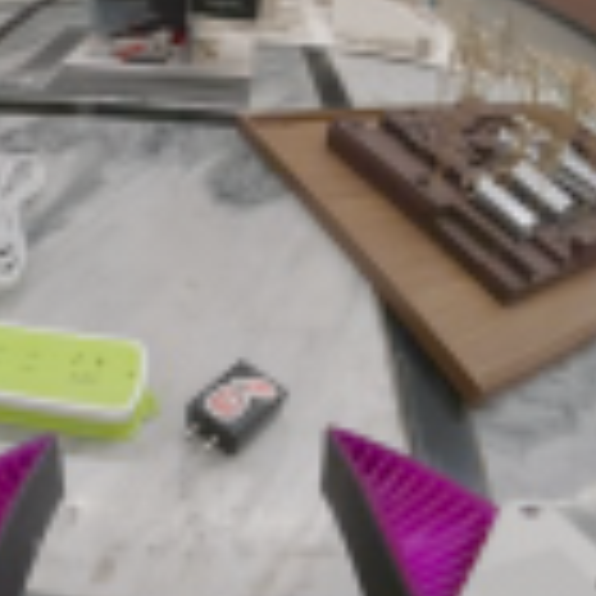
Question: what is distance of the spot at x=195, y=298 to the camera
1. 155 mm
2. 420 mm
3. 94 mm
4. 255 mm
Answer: 2.

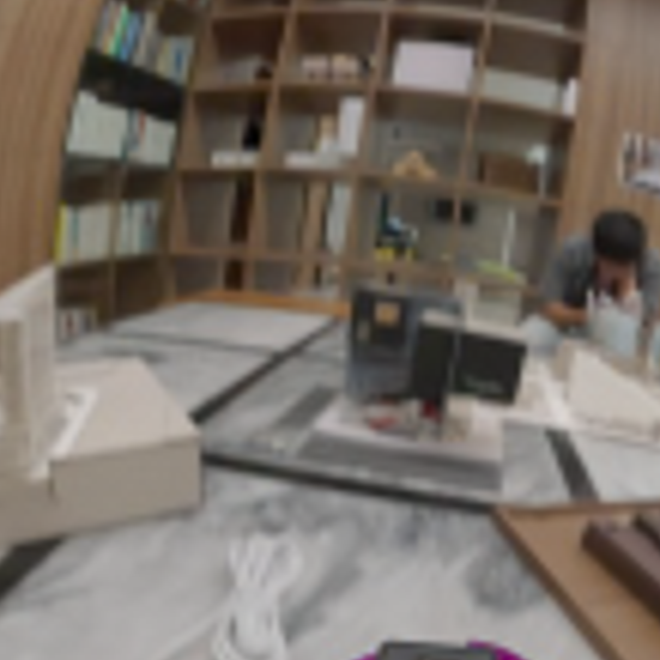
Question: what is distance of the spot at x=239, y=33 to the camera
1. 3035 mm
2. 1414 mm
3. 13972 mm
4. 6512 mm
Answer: 1.

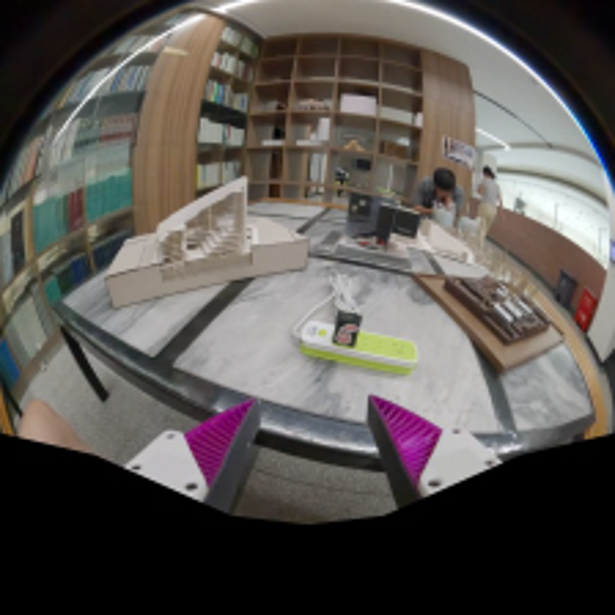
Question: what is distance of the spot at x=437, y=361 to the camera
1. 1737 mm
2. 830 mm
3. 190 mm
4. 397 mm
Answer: 4.

